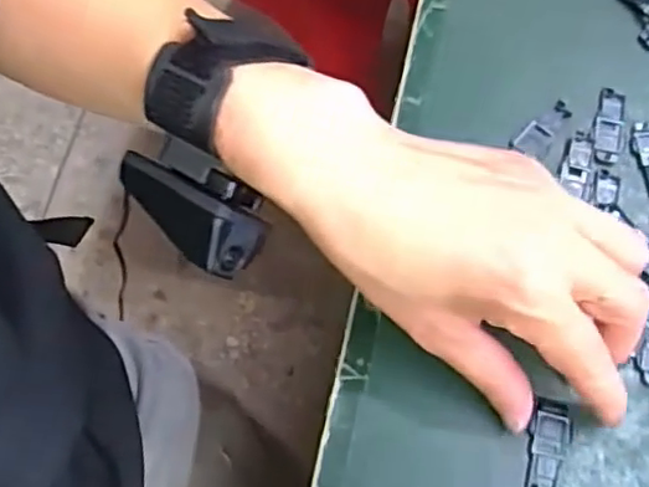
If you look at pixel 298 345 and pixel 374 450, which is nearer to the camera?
pixel 374 450

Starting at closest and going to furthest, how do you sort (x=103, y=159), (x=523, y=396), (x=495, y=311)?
1. (x=495, y=311)
2. (x=523, y=396)
3. (x=103, y=159)

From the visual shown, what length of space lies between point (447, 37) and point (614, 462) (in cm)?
21.3

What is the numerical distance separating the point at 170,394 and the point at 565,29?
0.303 meters

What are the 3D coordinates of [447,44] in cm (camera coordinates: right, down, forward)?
(6.1, -10.0, 36.9)

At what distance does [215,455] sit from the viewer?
17.29 inches

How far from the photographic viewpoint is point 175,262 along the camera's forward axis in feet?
3.529

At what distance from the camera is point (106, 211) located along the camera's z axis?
113.5 cm

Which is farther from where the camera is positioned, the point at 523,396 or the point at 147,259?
the point at 147,259

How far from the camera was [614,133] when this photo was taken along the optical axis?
13.86 inches

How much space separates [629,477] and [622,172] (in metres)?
0.138

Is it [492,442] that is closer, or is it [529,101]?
[492,442]

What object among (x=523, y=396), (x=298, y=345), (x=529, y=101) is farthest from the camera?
(x=298, y=345)

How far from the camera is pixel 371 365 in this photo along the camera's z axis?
312mm

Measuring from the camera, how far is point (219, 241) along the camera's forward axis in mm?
293

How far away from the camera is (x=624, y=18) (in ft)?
1.240

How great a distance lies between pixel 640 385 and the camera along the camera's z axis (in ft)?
1.017

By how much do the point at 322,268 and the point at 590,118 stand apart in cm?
69.0

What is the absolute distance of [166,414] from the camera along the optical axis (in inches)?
17.40

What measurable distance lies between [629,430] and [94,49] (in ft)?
0.865

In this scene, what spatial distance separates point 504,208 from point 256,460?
257 millimetres

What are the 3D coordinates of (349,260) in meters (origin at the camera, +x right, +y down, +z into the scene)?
(0.009, 0.006, 0.260)

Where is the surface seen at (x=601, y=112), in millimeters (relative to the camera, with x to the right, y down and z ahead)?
(134, -63, 355)
